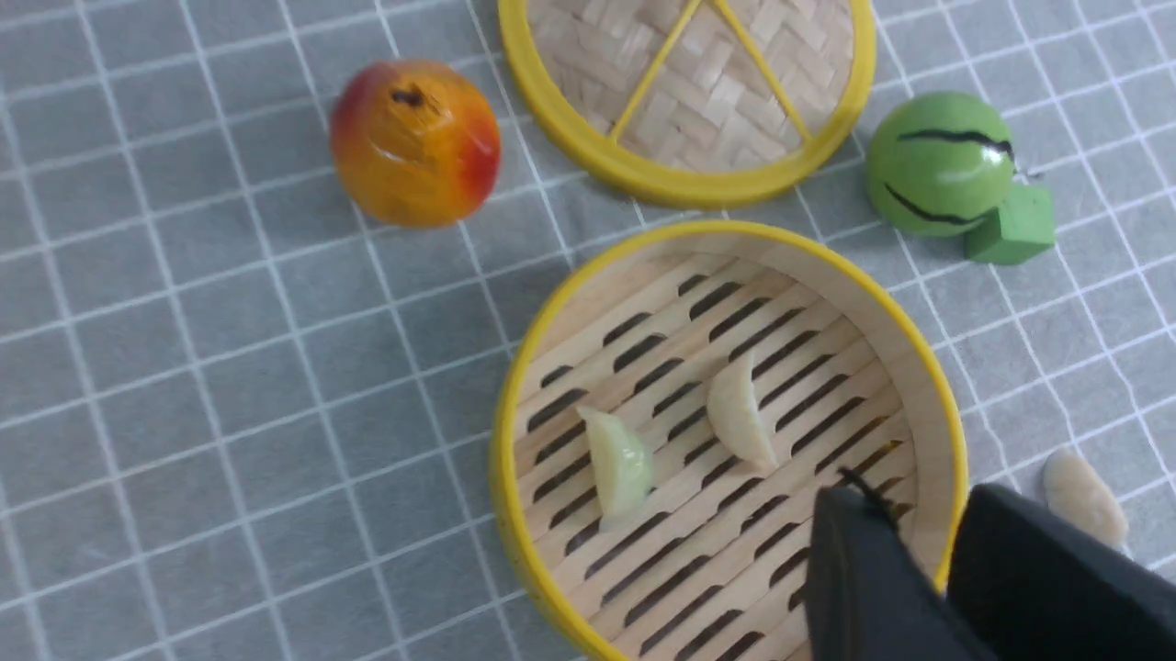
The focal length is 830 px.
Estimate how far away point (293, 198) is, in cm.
41.5
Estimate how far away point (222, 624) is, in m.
0.371
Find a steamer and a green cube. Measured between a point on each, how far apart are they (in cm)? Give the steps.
Steamer: at (503, 441), depth ≈ 34.6 cm
Green cube: at (1012, 225), depth ≈ 44.8 cm
Offset in the image plane ≈ 28.2 cm
Depth offset = 44.8 - 34.6 = 10.2 cm
Distance = √(offset in the image plane² + depth offset²) = √(28.2² + 10.2²) = 30.0 cm
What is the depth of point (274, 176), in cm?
41.5
